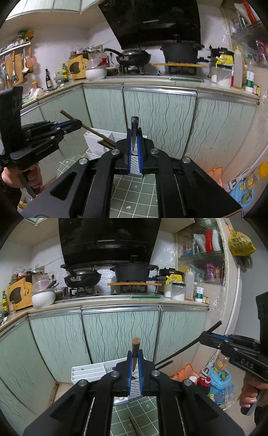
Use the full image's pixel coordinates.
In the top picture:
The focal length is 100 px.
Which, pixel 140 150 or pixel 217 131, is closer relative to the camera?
pixel 140 150

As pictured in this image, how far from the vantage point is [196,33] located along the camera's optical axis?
1.989ft

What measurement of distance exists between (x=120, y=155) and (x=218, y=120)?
0.581 meters

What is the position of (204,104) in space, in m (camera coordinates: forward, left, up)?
(0.433, -0.360, 0.014)

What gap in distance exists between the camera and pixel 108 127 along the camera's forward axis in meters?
0.896

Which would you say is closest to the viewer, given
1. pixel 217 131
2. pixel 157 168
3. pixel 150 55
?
pixel 157 168

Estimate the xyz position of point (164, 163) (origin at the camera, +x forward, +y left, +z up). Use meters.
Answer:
(0.065, -0.024, -0.041)

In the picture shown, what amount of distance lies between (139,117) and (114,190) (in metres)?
0.475

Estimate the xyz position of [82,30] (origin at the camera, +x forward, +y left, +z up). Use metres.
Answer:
(1.174, 0.808, 1.229)

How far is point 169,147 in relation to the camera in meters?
0.656

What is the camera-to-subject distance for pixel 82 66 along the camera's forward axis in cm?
101.1

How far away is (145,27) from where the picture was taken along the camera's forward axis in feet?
2.556

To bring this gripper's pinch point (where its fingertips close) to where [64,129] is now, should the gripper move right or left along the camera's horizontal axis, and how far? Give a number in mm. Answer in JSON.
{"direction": "left", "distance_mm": 117}

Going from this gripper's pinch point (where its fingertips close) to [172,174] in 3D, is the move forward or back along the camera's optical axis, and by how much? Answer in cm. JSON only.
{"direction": "back", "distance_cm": 7.5}

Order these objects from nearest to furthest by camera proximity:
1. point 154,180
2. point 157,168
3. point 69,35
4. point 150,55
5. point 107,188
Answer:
point 107,188
point 157,168
point 154,180
point 150,55
point 69,35

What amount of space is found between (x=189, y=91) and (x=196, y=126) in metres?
0.198

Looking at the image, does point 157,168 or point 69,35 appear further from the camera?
point 69,35

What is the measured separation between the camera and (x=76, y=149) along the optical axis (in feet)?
2.864

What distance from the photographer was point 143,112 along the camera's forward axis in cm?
65.3

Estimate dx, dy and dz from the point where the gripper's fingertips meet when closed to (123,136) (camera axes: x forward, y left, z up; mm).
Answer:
(255, 37, -78)

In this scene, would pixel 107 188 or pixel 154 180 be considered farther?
pixel 154 180

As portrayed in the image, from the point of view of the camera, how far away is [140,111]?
0.664 meters

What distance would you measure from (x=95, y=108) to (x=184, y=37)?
1.070 meters

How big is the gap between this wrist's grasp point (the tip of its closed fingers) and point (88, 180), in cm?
8.2

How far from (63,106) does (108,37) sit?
1.092m

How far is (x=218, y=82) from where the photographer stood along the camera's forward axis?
0.410m

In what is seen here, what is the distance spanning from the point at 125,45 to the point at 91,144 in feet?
3.639
